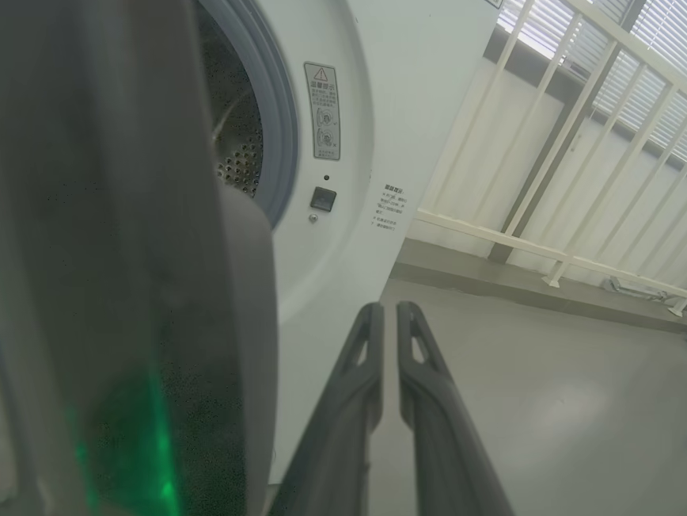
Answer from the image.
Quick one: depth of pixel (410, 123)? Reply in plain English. Approximately 36.6 cm.
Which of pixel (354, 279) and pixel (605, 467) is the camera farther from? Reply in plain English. Pixel (605, 467), I'd say.
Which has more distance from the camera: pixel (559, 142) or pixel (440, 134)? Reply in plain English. Pixel (559, 142) lies farther out.
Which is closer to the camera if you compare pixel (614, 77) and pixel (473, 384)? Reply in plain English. It's pixel (473, 384).
